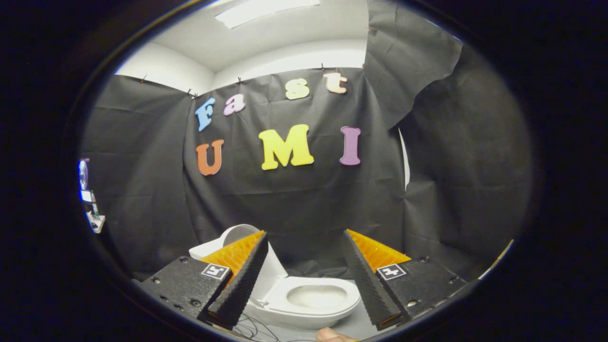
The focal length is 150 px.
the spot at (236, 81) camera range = 45.4 inches
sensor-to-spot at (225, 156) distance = 43.9 inches
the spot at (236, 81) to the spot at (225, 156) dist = 35.6 inches
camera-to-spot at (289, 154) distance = 42.2 inches
